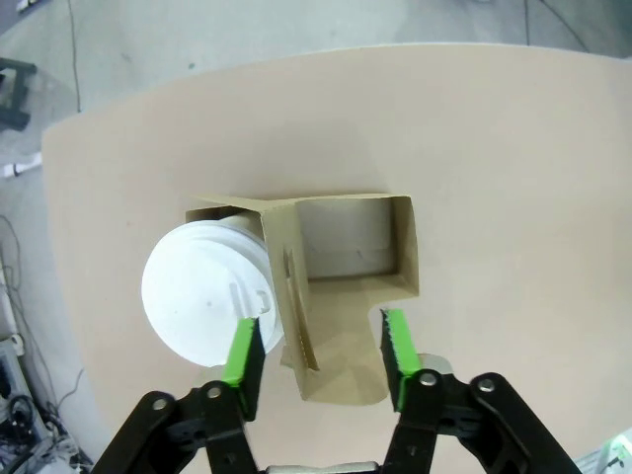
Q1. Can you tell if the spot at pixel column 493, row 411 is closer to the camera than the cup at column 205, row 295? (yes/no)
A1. Yes.

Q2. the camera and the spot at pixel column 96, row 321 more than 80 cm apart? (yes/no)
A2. No.

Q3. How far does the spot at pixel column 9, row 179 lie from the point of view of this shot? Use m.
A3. The depth is 1.259 m.

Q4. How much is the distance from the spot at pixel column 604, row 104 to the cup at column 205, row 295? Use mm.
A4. Around 508 mm, point to point.

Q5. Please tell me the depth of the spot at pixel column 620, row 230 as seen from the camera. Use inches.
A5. 13.8 in from the camera.

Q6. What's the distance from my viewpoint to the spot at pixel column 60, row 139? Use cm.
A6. Maybe 35.9 cm.

